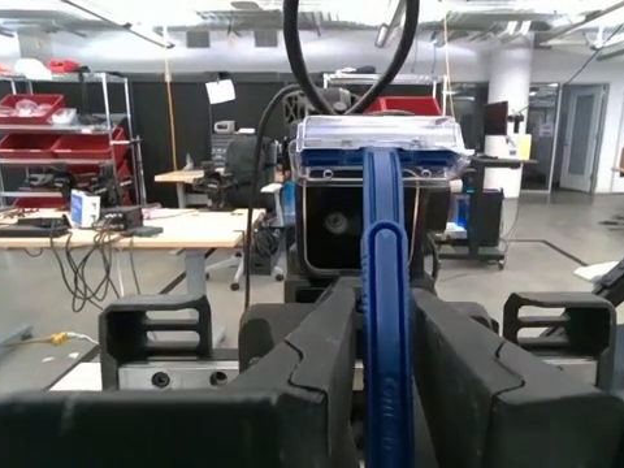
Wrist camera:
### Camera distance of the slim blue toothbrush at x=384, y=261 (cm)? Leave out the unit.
9.7

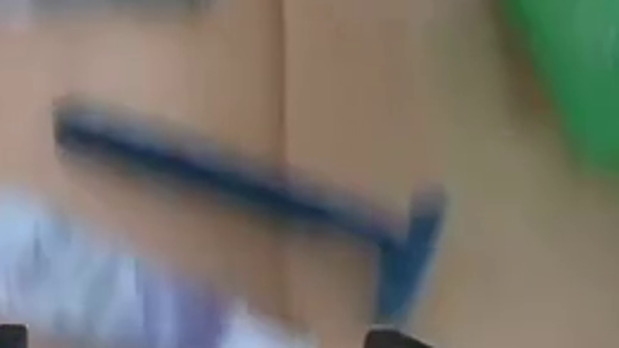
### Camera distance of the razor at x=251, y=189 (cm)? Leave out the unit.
21.4

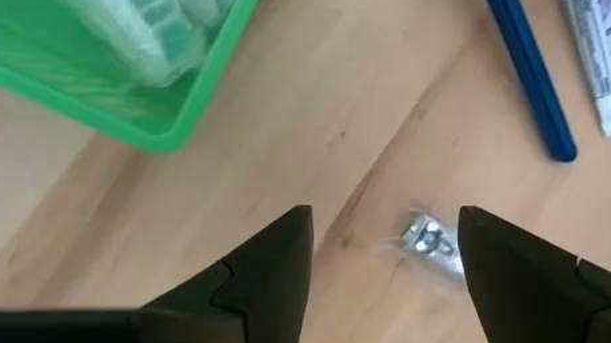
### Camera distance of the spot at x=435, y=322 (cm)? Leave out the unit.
18.4

